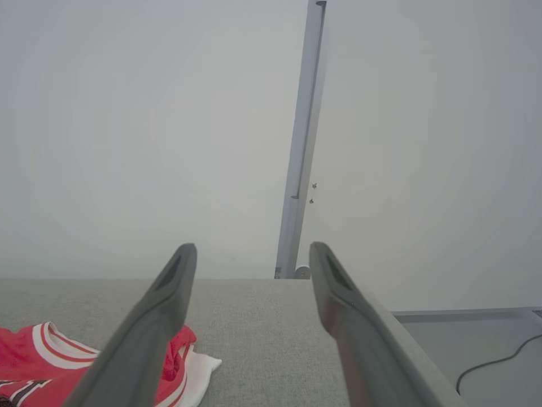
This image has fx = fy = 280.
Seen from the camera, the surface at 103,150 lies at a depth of 49.2 centimetres.
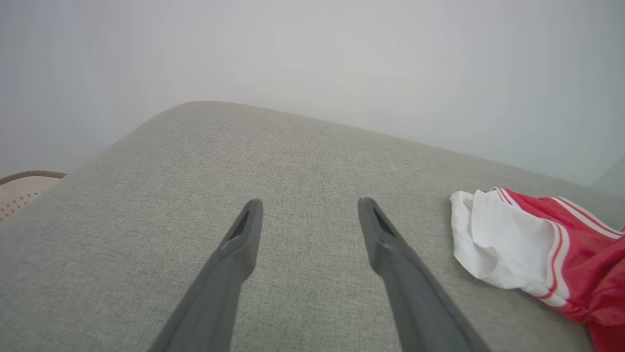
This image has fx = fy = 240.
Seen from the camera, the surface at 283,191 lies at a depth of 25.5 centimetres.
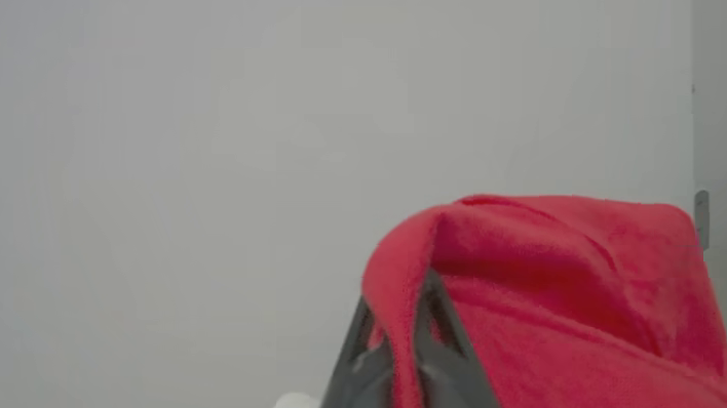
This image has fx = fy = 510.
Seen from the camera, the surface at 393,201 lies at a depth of 50.8 centimetres.
